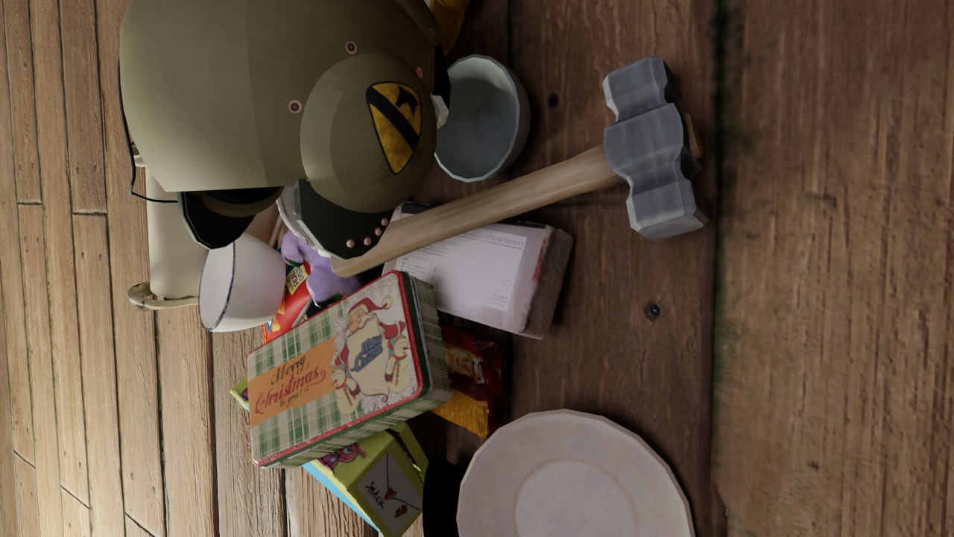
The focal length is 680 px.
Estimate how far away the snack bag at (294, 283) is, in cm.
80.7
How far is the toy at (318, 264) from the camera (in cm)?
72.0
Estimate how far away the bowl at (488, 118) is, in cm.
59.4
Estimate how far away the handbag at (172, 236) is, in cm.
82.0
